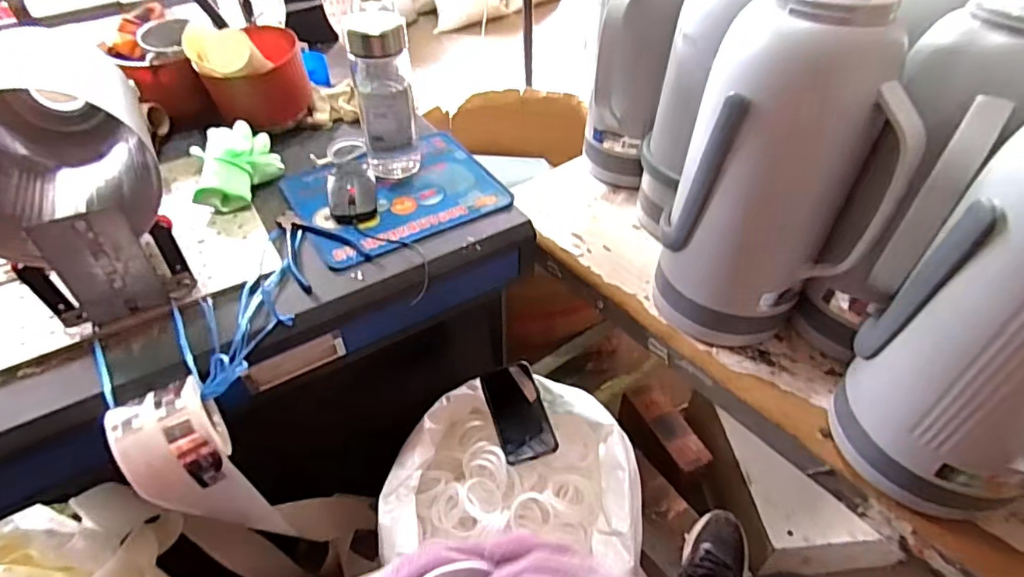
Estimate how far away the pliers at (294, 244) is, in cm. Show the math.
Edge pixels: (276, 221), (371, 259)
Actual size across the view ≈ 12.5 cm
Size in the image = √((371 - 276)² + (259 - 221)²) = 102 px
Focal length ≈ 540 px
Distance = focal length · actual size / size in the image = 540 · 12.5 / 102 = 66.2 cm
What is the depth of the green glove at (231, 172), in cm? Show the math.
Edge pixels: (190, 154), (279, 154)
Actual size across the view ≈ 11.9 cm
Size in the image = 279 - 190 = 89 px
Distance = focal length · actual size / size in the image = 540 · 11.9 / 89 = 72.2 cm
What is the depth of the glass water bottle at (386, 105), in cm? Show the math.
Edge pixels: (372, 10), (392, 180)
Actual size across the view ≈ 22.8 cm
Size in the image = √((392 - 372)² + (180 - 10)²) = 171 px
Distance = focal length · actual size / size in the image = 540 · 22.8 / 171 = 72.0 cm
